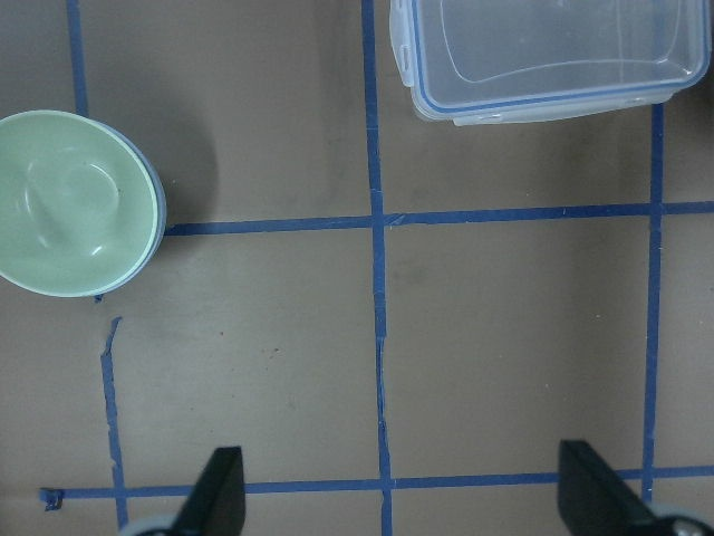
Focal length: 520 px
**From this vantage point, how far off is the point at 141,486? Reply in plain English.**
The distance between the camera and the point at 141,486 comes out to 18.9 inches.

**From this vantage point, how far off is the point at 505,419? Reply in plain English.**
The distance between the camera and the point at 505,419 comes out to 18.4 inches.

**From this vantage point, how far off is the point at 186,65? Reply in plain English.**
The distance between the camera and the point at 186,65 comes out to 17.1 inches.

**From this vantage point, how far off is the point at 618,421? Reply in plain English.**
The distance between the camera and the point at 618,421 comes out to 18.4 inches.

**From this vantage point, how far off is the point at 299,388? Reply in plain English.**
The distance between the camera and the point at 299,388 comes out to 18.4 inches.

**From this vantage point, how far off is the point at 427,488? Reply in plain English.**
The distance between the camera and the point at 427,488 comes out to 18.8 inches.

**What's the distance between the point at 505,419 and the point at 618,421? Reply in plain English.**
The real-world distance between the point at 505,419 and the point at 618,421 is approximately 4.0 inches.

